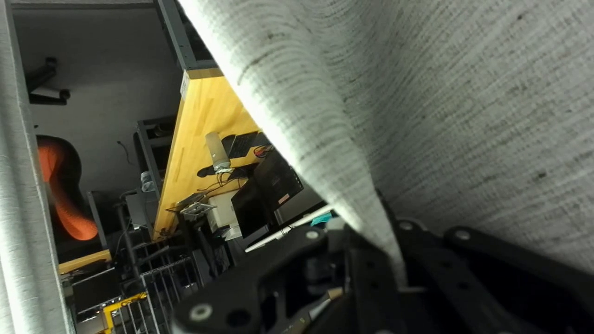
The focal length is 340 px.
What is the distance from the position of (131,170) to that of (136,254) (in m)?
1.07

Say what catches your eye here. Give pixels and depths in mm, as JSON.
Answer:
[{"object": "black monitor", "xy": [276, 172], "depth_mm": 2365}, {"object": "orange-and-black chair", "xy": [64, 204], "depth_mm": 1935}]

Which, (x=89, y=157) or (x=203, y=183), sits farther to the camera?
(x=89, y=157)

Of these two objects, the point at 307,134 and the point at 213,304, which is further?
the point at 307,134

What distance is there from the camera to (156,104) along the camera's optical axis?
10.076ft

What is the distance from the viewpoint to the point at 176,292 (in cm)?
431.2

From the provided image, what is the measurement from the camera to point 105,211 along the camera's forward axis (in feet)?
15.21

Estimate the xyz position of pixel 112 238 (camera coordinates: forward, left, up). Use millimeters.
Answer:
(4607, 2510, -963)

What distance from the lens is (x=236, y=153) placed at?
8.024 ft

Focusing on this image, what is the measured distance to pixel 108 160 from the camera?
12.410 feet

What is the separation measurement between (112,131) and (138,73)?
0.92 metres

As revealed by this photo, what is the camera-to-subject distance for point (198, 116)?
67.54 inches

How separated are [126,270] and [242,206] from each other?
2238 millimetres

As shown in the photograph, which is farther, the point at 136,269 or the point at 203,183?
the point at 136,269

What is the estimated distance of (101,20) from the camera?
2021mm

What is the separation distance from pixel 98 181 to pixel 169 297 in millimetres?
1685

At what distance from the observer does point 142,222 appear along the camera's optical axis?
4.11 metres

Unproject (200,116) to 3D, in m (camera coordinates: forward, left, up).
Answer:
(1.731, 0.495, 0.259)
